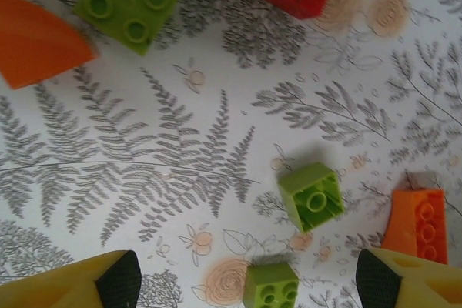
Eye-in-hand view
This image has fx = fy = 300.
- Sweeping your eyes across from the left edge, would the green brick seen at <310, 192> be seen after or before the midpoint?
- after
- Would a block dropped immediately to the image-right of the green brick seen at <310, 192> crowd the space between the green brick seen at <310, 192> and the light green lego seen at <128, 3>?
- no
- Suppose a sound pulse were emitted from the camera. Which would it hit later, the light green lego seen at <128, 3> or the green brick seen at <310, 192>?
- the green brick
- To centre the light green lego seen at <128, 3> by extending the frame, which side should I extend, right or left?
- left
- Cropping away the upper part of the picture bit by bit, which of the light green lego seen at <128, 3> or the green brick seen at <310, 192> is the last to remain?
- the green brick
